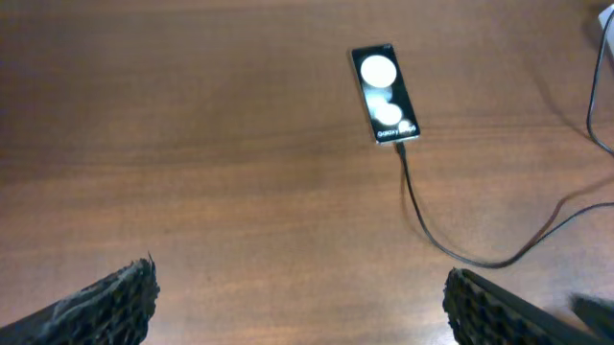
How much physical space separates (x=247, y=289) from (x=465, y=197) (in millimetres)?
331

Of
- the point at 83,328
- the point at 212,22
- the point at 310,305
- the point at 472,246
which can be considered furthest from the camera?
the point at 212,22

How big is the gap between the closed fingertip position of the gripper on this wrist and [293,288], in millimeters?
331

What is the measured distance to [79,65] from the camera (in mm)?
480

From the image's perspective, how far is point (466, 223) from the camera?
439mm

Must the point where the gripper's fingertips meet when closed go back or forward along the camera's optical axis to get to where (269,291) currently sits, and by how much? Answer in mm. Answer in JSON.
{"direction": "forward", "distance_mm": 307}

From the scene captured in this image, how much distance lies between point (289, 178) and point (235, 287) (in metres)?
0.161

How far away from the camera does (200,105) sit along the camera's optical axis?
47.0 centimetres

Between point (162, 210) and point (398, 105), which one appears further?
point (398, 105)

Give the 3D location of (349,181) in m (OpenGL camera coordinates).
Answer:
(0.060, -0.012, -0.448)

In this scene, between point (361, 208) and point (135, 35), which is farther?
point (135, 35)

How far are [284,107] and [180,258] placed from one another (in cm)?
25.8

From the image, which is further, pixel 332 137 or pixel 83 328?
pixel 332 137

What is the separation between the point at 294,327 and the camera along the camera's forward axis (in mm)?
392

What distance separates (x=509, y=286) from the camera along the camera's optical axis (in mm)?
419

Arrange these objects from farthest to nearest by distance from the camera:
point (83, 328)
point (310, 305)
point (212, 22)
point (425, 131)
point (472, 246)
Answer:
point (212, 22) > point (425, 131) > point (472, 246) > point (310, 305) > point (83, 328)

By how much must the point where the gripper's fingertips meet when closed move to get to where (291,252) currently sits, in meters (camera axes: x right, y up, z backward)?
(-0.021, -0.073, -0.322)

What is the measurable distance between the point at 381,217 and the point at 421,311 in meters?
0.132

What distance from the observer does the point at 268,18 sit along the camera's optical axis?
519mm

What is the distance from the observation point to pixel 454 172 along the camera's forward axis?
1.507 feet

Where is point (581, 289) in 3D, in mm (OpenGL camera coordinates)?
(376, -160, -423)

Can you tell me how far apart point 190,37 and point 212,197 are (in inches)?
10.62

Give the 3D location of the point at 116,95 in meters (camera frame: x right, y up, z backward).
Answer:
(-0.290, 0.118, -0.469)

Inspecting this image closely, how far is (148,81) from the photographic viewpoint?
0.477 metres

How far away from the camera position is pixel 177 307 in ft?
1.287

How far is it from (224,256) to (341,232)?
6.29 inches

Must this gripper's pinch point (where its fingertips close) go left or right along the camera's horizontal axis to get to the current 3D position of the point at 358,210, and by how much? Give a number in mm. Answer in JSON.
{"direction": "right", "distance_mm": 72}
